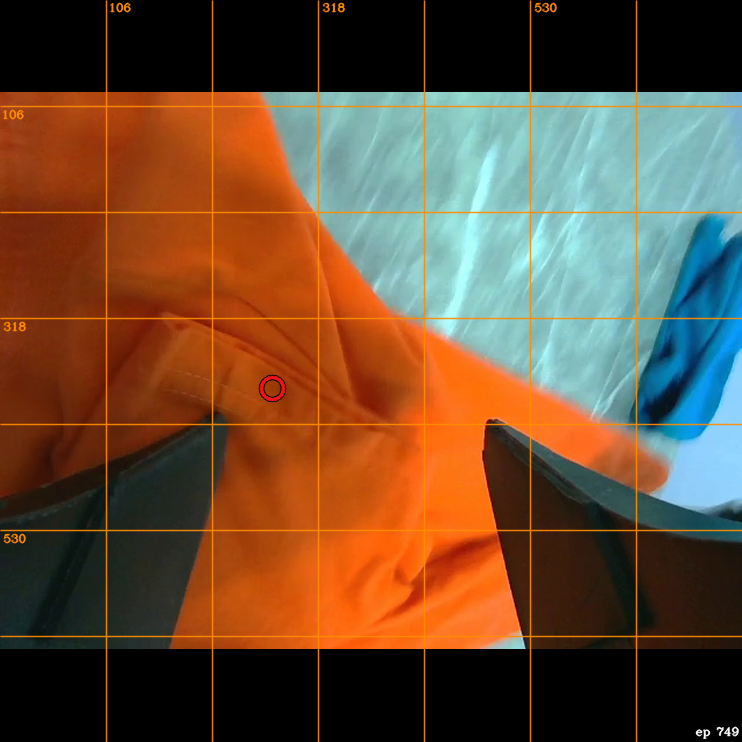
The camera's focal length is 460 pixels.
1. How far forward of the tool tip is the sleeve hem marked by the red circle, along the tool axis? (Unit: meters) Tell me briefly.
0.009 meters along the approach axis.
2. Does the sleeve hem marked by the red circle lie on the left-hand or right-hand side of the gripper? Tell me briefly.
That's left.
